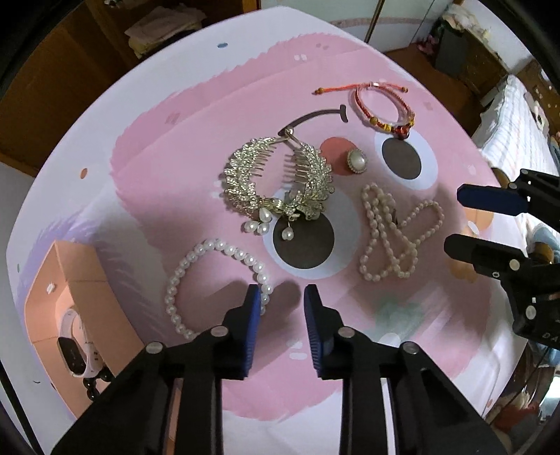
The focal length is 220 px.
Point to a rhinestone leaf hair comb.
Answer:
(277, 179)

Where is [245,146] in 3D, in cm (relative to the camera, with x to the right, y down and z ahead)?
(-2.4, -6.6, 14.5)

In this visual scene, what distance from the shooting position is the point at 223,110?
15.7 centimetres

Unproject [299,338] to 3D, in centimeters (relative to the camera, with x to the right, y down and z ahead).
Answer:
(1.4, 6.8, 13.3)

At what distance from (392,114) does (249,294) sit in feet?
0.641

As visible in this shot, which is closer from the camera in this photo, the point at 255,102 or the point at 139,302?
the point at 139,302

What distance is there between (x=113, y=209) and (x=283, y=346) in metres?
0.175

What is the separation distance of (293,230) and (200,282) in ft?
0.238

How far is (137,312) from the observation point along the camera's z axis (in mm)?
134

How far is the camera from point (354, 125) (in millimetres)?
156

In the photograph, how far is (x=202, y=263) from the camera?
0.140m

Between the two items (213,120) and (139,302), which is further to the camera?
(213,120)

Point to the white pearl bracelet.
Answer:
(210, 280)

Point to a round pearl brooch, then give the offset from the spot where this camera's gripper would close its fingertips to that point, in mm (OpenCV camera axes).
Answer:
(357, 160), offset (59, -92, 15)

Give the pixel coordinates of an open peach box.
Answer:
[70,277]

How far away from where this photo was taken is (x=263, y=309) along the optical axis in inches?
5.26

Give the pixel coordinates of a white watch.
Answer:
[75,347]

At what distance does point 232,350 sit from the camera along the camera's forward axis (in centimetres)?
7.1

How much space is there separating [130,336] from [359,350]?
6.05 inches

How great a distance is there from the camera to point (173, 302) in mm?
135

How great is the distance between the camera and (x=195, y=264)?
140 mm
